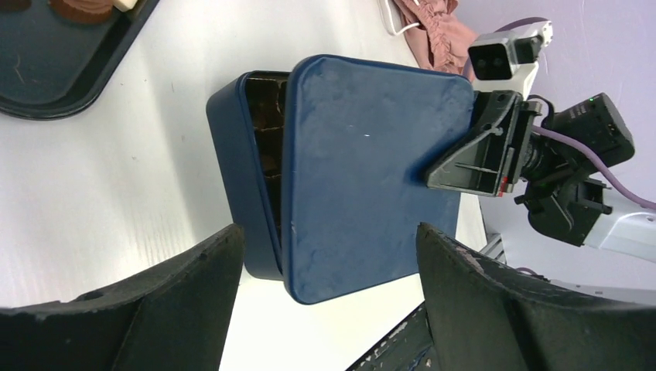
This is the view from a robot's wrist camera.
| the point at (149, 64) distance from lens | 272 mm |
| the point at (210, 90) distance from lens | 309 mm |
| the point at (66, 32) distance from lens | 232 mm |
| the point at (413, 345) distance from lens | 485 mm |
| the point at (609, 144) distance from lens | 329 mm |
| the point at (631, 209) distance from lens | 358 mm |
